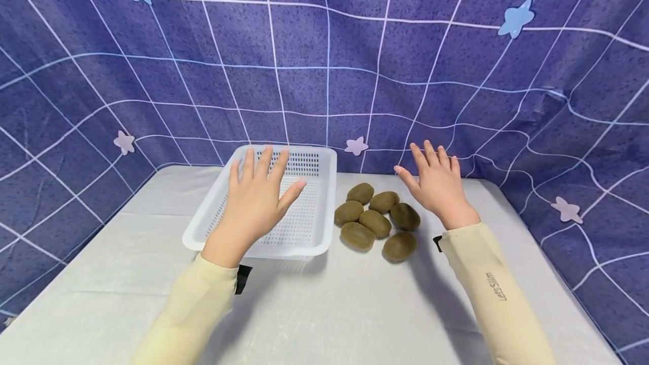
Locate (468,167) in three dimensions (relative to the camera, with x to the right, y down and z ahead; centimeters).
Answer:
(38.7, -4.6, 67.8)

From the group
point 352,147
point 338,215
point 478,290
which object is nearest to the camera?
point 478,290

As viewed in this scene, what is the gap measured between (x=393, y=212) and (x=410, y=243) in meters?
0.10

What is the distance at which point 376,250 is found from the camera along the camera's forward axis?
52.7 centimetres

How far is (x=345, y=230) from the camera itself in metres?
0.52

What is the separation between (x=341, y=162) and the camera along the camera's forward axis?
27.26 inches

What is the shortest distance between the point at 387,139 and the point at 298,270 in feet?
1.33

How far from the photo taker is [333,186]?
0.55 meters

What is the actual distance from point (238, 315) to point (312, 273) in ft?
0.49

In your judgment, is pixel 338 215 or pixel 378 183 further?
pixel 378 183

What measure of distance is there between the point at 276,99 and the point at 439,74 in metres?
0.34

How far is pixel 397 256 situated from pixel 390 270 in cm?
3.9

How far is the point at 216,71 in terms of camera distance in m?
0.48

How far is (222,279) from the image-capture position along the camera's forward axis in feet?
0.87

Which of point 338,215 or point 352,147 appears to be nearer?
point 338,215

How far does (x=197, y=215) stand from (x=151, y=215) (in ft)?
0.78

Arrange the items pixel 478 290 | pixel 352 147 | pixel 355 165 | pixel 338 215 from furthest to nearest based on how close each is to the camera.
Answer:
pixel 355 165, pixel 352 147, pixel 338 215, pixel 478 290

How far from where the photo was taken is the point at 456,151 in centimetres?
61.3

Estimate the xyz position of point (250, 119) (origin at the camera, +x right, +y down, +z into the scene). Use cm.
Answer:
(-19.5, -16.9, 58.6)

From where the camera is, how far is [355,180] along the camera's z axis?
68.7 cm

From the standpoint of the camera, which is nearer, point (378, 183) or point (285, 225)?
point (285, 225)

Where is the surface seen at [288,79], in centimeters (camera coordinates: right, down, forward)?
(-8.6, -23.3, 49.3)

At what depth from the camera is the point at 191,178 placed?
0.71m
